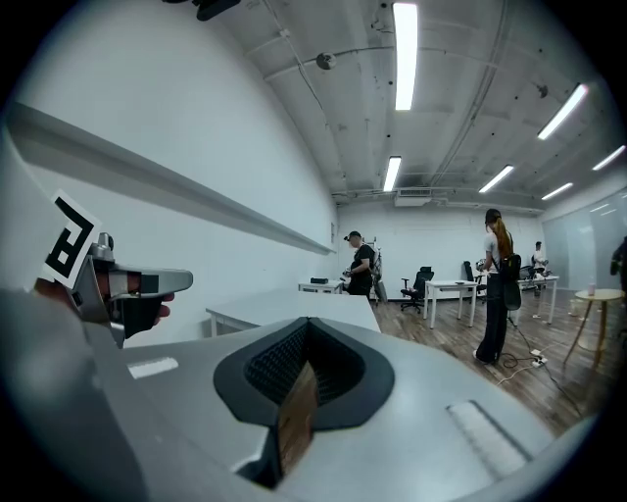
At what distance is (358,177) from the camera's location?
3468mm

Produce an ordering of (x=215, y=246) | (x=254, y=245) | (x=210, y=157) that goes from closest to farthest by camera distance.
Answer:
(x=210, y=157)
(x=215, y=246)
(x=254, y=245)

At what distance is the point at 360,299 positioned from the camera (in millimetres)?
1260

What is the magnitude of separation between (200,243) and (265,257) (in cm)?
70.9

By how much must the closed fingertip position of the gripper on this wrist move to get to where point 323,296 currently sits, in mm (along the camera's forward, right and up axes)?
(1298, 123, -423)

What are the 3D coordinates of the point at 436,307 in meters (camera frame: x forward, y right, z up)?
(2.774, 2.930, -1.408)

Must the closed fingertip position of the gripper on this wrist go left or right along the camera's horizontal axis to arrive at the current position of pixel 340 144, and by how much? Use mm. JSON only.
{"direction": "right", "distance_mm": 541}

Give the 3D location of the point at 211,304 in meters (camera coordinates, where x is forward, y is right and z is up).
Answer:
(0.873, -0.688, -0.389)

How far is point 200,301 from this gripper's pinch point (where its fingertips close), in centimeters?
103.5

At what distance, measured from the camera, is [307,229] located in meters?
2.198

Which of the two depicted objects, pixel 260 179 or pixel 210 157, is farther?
pixel 260 179

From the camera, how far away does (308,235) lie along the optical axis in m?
2.235

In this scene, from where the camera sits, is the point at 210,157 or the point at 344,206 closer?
the point at 210,157

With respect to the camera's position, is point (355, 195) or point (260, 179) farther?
point (355, 195)

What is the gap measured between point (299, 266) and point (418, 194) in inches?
138.58

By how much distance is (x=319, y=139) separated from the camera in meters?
2.249

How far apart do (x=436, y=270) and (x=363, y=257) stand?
2979mm

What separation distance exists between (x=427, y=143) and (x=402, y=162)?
702mm

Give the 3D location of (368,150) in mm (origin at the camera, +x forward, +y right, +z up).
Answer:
(2515, 1113, 1895)

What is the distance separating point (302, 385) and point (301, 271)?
5.129 ft

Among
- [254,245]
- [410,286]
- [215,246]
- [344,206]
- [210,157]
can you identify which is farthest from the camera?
[344,206]

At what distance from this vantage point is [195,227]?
805mm

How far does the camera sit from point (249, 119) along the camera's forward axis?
1018 mm

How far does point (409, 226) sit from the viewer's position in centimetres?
379.1

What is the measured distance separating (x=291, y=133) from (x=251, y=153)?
3.591ft

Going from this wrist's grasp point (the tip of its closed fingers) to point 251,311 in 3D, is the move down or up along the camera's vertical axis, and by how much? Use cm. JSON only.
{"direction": "down", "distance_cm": 34.1}

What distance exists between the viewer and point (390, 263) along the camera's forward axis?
151.28 inches
